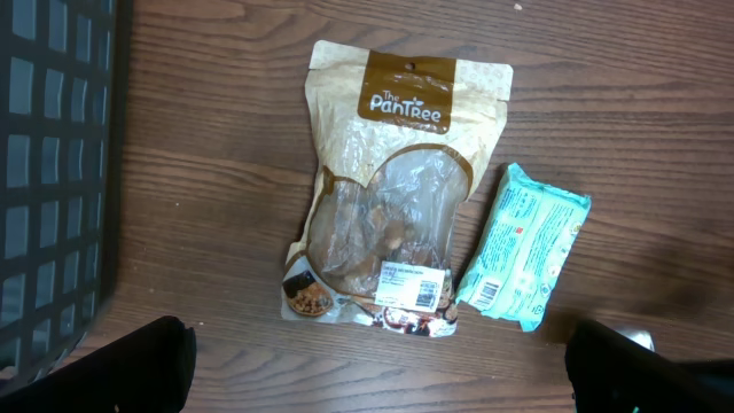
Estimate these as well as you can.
[request] Report the distance the teal packet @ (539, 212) lies ahead of the fingertips along the gripper's heading.
[reply] 19.0 centimetres more.
[request] Report the distance the beige Pantree snack pouch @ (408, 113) lies ahead of the fingertips along the gripper's heading.
[reply] 21.2 centimetres more.
[request] How far should you strafe to line up with the teal packet?
[reply] 13.4 centimetres to the right, approximately.
[request] Estimate the sideways and vertical offset of the beige Pantree snack pouch from the gripper's line of sight.
[reply] That's 3.0 centimetres to the right and 1.3 centimetres up.
